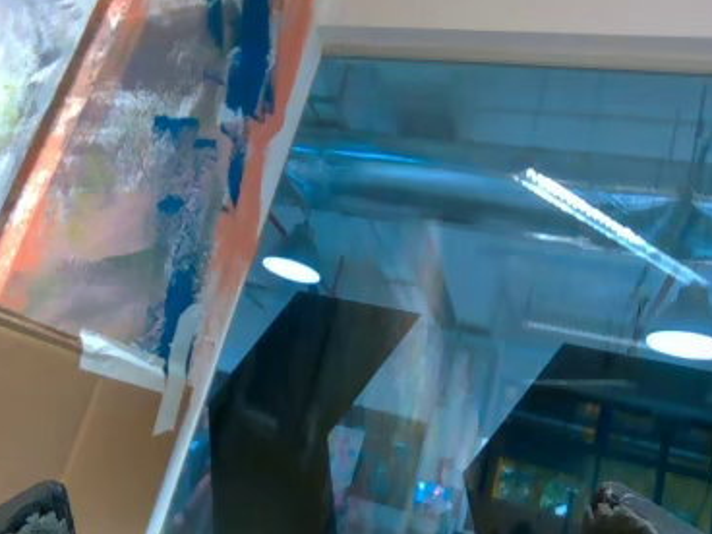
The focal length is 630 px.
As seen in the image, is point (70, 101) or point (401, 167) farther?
point (401, 167)

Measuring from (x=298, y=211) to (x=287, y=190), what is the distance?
0.049 metres

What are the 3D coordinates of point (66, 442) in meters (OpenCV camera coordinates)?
(-0.333, 0.201, 0.695)

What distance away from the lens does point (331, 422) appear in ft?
3.035

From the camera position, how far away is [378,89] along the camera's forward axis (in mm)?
1125

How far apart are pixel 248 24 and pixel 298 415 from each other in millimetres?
592

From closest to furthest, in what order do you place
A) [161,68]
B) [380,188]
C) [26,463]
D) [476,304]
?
[26,463], [161,68], [476,304], [380,188]

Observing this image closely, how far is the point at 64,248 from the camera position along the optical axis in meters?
0.665

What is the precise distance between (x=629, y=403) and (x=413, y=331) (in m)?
0.307

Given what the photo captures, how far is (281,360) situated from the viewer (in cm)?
97.8

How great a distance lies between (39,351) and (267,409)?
0.395 m

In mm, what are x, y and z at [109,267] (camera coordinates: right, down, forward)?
(-295, 1, 734)

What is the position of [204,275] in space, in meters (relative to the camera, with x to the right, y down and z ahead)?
(-0.227, 0.013, 0.926)

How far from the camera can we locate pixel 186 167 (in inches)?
33.53

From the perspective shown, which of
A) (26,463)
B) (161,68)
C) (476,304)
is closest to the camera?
(26,463)

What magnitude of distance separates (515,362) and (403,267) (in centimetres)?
22.2

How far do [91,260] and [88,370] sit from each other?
0.130 metres

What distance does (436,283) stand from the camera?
963 mm

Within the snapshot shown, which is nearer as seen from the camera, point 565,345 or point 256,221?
point 565,345

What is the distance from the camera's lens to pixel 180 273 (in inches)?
34.35

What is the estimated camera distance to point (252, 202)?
1.034 m

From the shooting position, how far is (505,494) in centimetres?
83.2

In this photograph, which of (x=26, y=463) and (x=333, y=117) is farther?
(x=333, y=117)
